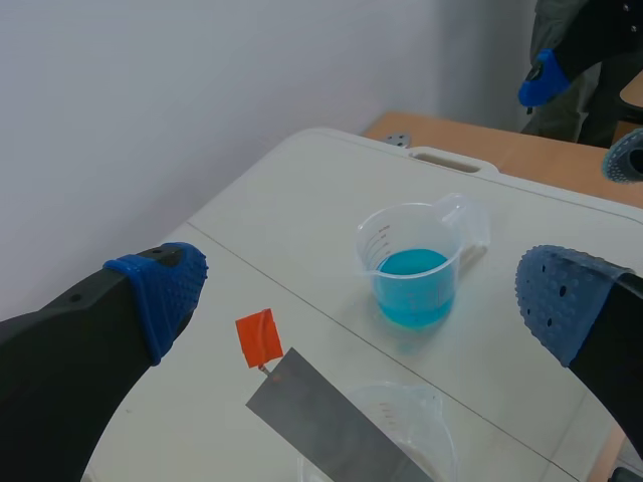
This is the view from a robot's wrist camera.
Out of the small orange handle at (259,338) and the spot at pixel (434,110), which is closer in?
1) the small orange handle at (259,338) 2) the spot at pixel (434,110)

1

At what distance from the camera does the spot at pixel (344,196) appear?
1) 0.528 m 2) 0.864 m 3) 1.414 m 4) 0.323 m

1

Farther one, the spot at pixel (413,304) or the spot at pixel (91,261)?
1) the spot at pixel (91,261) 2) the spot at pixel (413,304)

1

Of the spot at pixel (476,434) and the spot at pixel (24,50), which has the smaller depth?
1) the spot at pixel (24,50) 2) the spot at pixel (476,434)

2

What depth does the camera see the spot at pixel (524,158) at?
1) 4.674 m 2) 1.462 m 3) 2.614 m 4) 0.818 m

4

